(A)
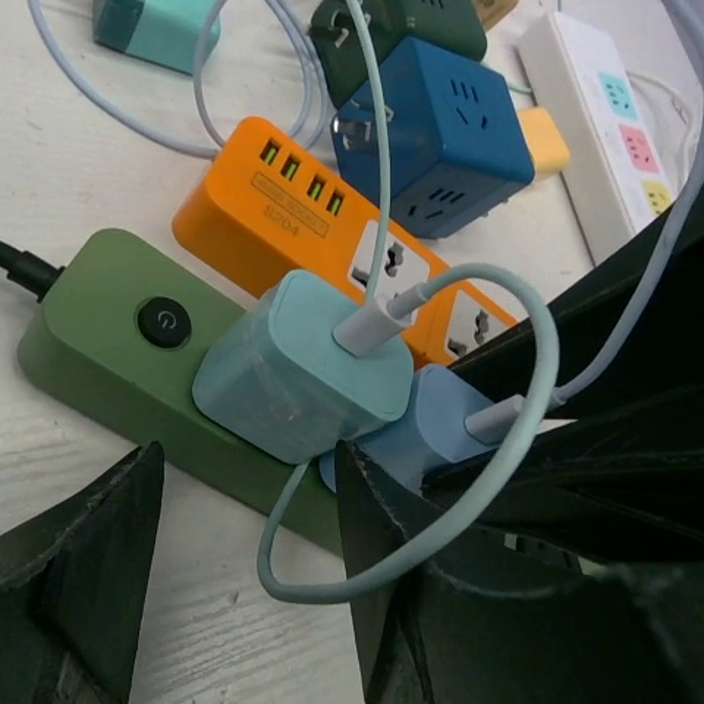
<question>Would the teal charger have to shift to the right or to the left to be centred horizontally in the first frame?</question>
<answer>right</answer>
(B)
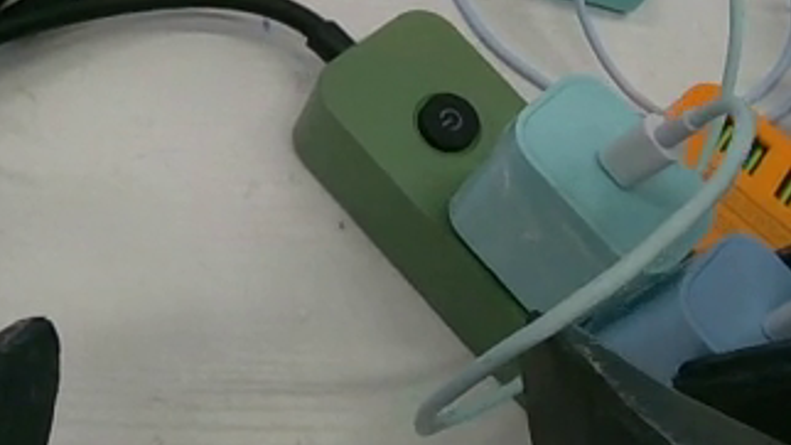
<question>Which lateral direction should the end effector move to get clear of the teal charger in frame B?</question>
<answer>left</answer>
